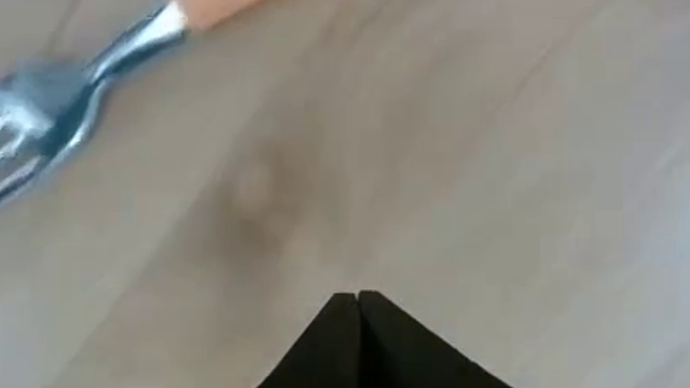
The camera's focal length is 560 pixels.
For the surface at 682,335 and the surface at 194,14, how much farther from the camera is the first?
A: 9.0 centimeters
B: 4.4 centimeters

B

What distance is the surface at 288,107 from the camera at?
A: 88.6 centimeters
B: 24.8 centimeters
C: 13.1 centimeters
D: 46.9 centimeters

C

how far away is the surface at 211,83 from the camera in this shot
A: 7.9 centimeters
B: 12.7 centimeters

B

